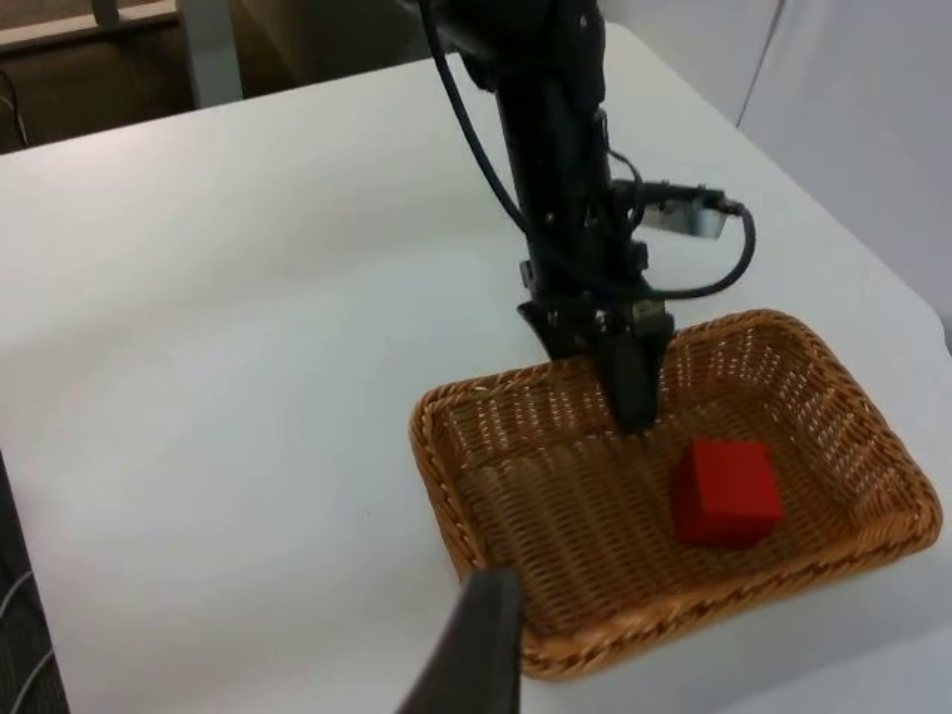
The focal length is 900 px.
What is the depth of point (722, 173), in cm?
84.0
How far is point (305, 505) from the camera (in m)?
0.584
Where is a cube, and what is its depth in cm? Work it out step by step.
Position in the image: (725, 491)
Edge pixels: (670, 493), (780, 493)
Apparent span = 780 - 670 = 110 px
True span ~ 6.9 cm
Distance = focal length * true span / apparent span = 900 * 6.9 / 110 = 56.5 cm
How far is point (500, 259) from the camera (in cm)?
74.3
